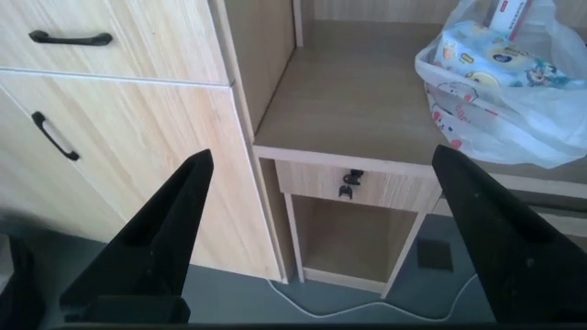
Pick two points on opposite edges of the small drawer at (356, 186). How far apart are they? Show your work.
Real size ≈ 25.5 cm
Opposite edges: (279, 177), (439, 196)
Apparent size = √((439 − 279)² + (196 − 177)²) = 161 px
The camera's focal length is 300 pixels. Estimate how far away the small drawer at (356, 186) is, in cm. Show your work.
Depth = focal length × real size ÷ apparent size = 300 × 25.5 ÷ 161 = 47.5 cm
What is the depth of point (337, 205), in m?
0.965
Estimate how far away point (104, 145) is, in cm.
54.5
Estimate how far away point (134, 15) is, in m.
0.332
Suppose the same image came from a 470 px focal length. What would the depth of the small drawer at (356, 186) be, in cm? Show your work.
Depth = focal length × real size ÷ apparent size = 470 × 25.5 ÷ 161 = 74.4 cm
